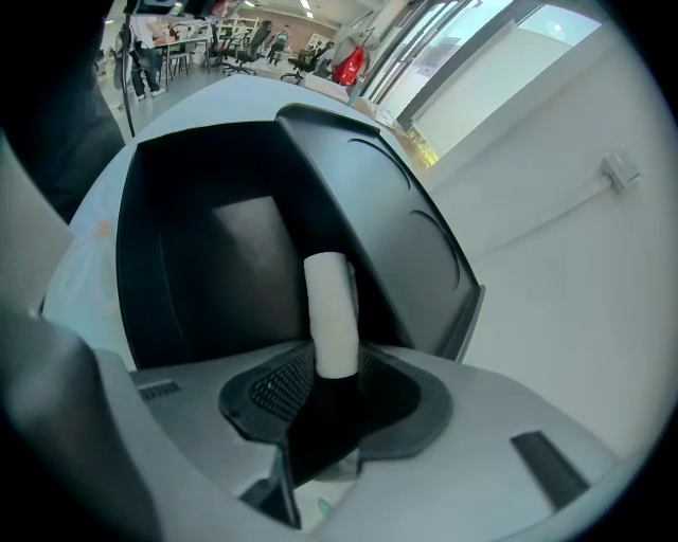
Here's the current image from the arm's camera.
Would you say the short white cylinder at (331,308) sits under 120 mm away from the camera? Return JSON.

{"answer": true}

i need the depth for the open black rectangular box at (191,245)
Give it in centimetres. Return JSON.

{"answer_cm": 9.8}

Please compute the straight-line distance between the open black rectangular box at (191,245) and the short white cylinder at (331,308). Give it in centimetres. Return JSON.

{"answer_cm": 11.8}

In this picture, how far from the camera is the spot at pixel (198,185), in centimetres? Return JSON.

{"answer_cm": 10.8}

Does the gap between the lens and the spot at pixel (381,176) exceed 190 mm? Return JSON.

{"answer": false}

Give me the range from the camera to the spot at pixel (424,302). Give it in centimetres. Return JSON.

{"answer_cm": 10.3}

